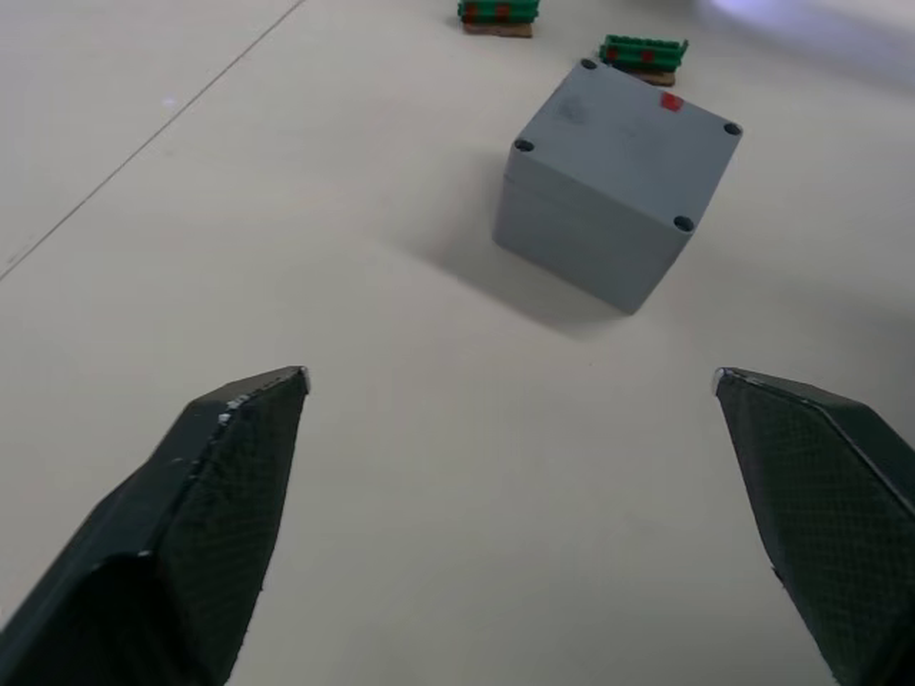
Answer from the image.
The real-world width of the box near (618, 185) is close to 7.8 cm.
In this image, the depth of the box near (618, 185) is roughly 22.1 cm.
